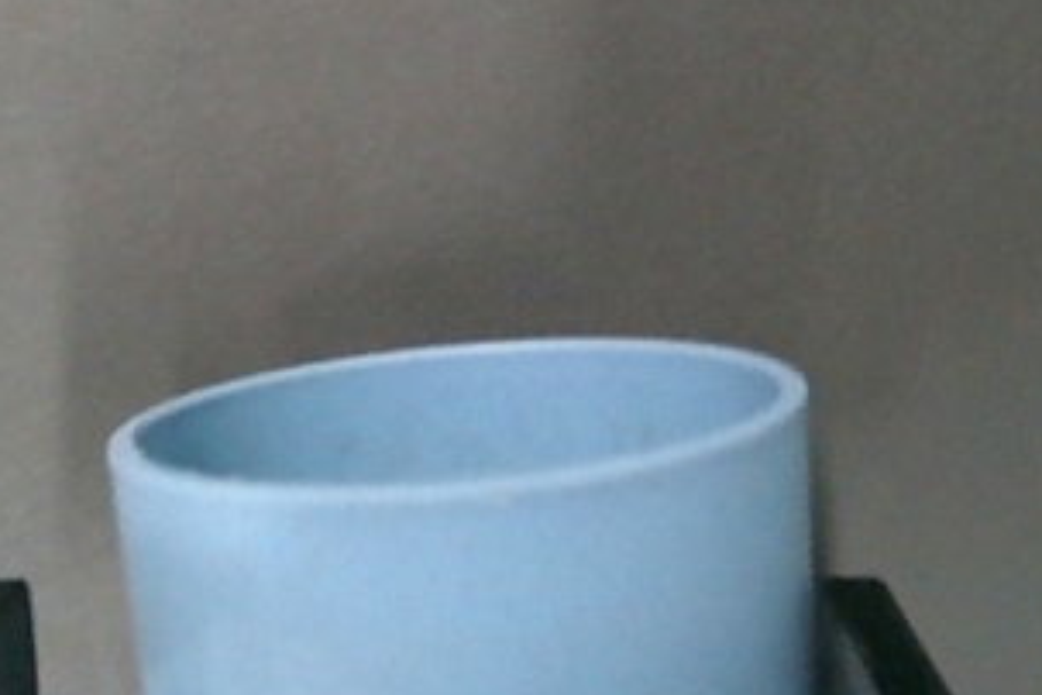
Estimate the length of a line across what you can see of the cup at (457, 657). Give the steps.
Actual size: about 7.0 cm
Edges: (139, 657), (809, 657)
Apparent size = 809 - 139 = 670 px
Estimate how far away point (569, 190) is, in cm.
19.6
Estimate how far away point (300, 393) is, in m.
0.18
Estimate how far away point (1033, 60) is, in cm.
20.1
